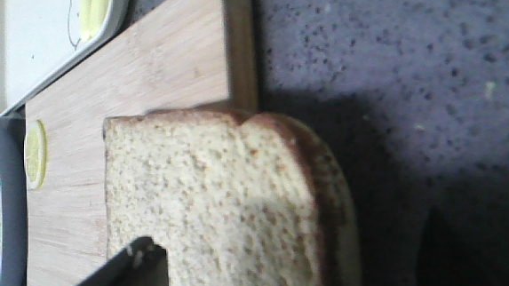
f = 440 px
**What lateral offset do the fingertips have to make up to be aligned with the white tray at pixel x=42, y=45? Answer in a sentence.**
It's 235 millimeters to the left.

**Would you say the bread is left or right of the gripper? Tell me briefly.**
Going by the photo, left.

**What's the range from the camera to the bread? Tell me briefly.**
Close to 139 millimeters.

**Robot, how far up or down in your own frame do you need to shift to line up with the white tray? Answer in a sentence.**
Jog 12 millimeters up.

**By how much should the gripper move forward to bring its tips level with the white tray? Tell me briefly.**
About 331 millimeters along the axis.

